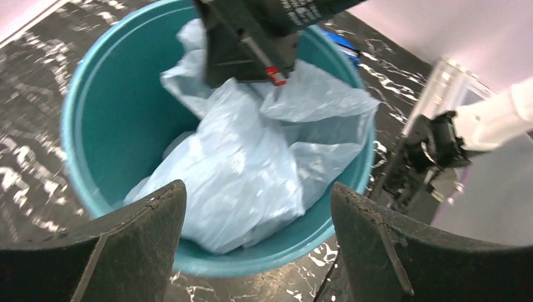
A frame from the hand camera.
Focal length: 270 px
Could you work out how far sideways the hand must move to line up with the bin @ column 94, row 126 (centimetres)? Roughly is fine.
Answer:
13 centimetres to the left, more or less.
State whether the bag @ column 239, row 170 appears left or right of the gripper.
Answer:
Pretty sure it's left.
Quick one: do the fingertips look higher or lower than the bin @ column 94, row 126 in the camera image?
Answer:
In the camera image, the fingertips appear lower than the bin @ column 94, row 126.
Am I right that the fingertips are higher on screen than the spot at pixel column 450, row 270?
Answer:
Yes.
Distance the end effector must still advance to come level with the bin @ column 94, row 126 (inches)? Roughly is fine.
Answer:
3 inches forward.
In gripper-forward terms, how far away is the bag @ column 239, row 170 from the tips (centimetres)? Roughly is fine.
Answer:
Estimated 4 centimetres.
